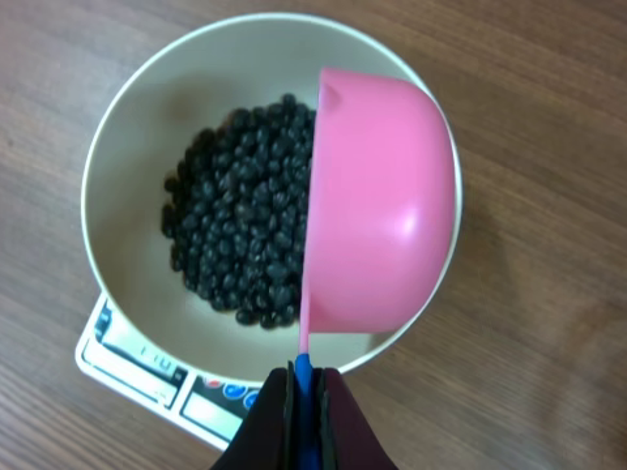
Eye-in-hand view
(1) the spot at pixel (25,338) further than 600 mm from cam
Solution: no
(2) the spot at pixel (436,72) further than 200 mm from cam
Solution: yes
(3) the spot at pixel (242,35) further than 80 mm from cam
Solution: yes
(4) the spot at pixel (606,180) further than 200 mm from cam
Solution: yes
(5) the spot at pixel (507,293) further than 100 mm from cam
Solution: yes
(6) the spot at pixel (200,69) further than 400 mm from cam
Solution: no
